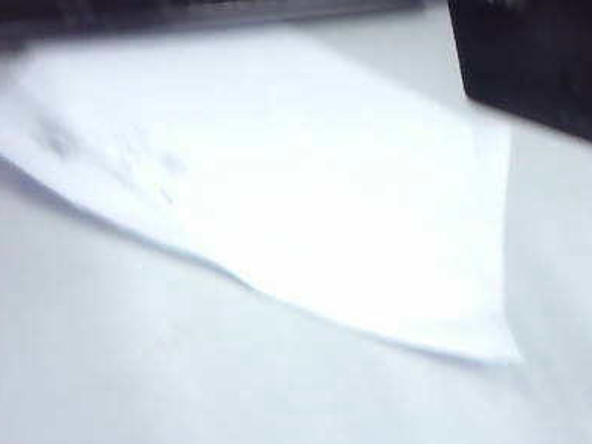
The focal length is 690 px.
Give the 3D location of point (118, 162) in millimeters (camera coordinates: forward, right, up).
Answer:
(359, -87, 29)

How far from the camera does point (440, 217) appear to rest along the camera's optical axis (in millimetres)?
433

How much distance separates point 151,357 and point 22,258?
6.9 centimetres

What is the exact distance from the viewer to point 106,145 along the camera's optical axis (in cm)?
36.1

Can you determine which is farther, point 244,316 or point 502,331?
point 502,331

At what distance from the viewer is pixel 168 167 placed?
37.0cm

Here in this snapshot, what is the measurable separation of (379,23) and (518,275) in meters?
0.218

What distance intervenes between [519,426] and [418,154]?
0.187 m

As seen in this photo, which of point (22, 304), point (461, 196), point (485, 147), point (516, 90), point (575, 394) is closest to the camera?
point (22, 304)

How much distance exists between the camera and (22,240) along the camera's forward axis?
31.7cm

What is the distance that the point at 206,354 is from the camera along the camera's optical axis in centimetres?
31.9

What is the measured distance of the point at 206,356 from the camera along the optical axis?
31.8cm

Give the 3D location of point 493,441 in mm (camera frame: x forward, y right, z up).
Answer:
(354, 104, -117)

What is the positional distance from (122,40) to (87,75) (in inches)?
1.41

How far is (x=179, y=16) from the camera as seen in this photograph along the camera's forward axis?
1.333 feet

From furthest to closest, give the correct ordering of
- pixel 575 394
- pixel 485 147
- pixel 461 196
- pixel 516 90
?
1. pixel 516 90
2. pixel 485 147
3. pixel 461 196
4. pixel 575 394

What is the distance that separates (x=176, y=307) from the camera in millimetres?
327

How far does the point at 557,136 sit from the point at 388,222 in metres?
0.213

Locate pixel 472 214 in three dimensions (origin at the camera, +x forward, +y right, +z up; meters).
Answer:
(0.447, 0.116, 0.005)

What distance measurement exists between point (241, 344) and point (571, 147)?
1.140 ft

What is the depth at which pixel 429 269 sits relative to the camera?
40.4 centimetres

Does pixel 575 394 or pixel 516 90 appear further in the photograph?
pixel 516 90

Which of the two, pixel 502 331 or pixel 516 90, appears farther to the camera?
pixel 516 90
